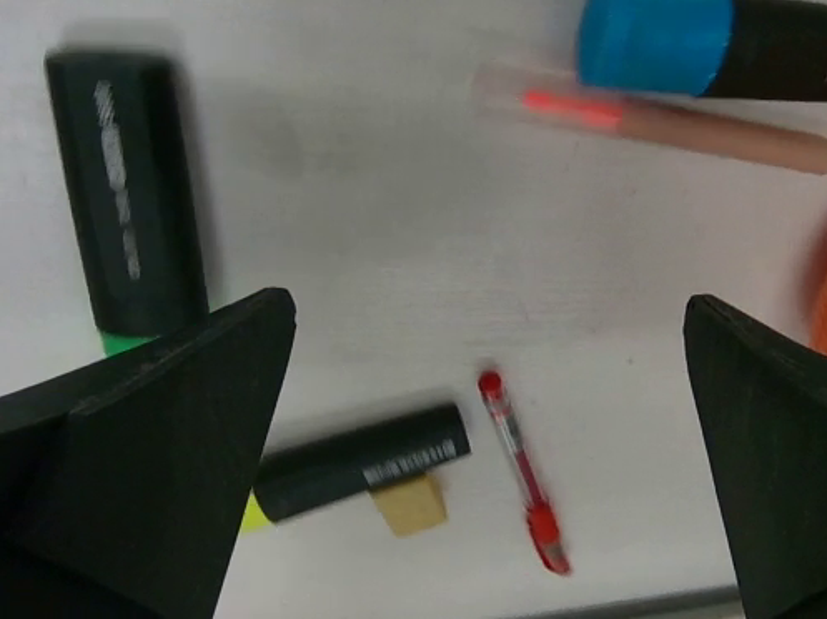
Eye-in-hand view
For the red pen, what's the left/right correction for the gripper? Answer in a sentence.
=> It's 0.8 inches to the right.
